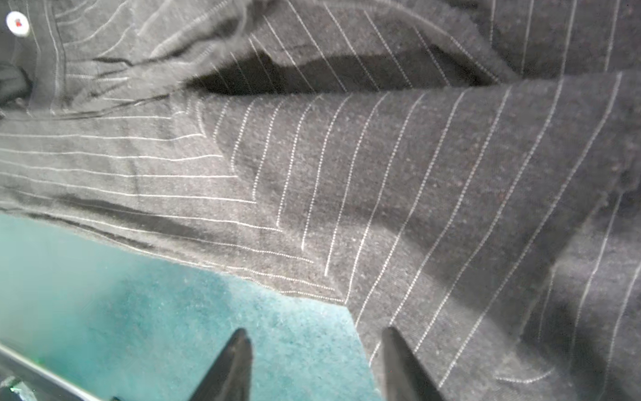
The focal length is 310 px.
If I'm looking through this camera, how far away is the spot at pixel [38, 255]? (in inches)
Approximately 11.4 inches.
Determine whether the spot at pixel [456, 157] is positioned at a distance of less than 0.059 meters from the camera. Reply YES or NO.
NO.
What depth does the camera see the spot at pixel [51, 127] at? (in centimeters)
Approximately 20.8 centimeters.
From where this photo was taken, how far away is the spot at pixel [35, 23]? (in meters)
Approximately 0.182 meters.
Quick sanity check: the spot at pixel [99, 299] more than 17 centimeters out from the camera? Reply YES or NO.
YES.
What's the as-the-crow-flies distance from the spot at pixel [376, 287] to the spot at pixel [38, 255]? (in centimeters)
Approximately 34.2 centimeters.
